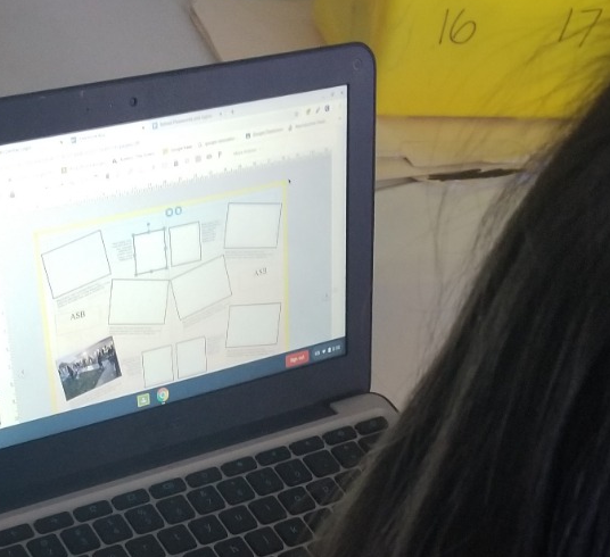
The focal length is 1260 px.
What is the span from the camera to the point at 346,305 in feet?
2.54

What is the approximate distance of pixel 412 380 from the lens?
2.71ft

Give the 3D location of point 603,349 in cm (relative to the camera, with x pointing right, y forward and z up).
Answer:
(8, 35, -2)

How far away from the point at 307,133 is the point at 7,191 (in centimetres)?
18

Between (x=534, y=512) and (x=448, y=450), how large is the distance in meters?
0.04

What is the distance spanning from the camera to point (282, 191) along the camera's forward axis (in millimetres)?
730

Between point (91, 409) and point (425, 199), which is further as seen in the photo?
point (425, 199)

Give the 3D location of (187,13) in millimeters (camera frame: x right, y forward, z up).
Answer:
(-105, 1119, 235)

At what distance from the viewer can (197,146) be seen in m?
0.70

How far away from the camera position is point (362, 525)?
1.42 ft

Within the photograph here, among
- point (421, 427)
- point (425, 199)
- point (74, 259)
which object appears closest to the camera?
point (421, 427)

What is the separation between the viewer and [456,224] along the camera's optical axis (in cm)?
97

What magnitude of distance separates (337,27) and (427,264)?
254mm

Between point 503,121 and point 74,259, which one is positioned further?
point 503,121

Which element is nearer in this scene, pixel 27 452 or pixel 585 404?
pixel 585 404

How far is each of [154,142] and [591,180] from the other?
14.0 inches

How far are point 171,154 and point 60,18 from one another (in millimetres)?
455

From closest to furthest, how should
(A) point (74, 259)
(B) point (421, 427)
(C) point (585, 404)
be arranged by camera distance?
1. (C) point (585, 404)
2. (B) point (421, 427)
3. (A) point (74, 259)

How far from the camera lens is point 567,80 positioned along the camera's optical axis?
19.6 inches

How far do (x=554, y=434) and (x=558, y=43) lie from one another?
0.68 meters

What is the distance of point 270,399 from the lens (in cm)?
76

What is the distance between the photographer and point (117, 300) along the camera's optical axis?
2.27 ft

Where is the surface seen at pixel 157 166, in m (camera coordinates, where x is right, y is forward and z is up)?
(-0.08, 0.69, 0.06)
